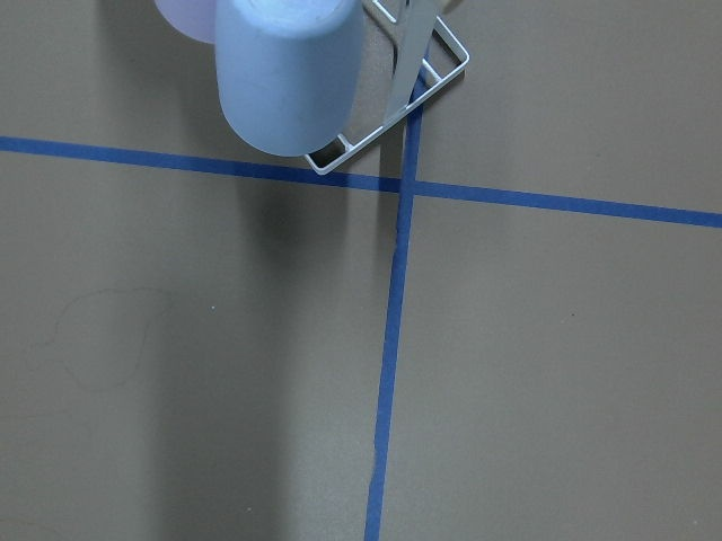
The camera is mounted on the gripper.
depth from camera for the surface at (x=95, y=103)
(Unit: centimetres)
About 36.2 cm
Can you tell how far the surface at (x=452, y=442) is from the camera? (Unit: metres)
About 0.365 m
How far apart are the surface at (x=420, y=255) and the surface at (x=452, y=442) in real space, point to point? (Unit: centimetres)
About 13.4 cm
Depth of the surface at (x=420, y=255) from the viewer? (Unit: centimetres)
About 36.8 cm
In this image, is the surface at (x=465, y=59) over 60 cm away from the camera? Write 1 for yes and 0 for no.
0
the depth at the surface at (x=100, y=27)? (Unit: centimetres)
About 36.4 cm
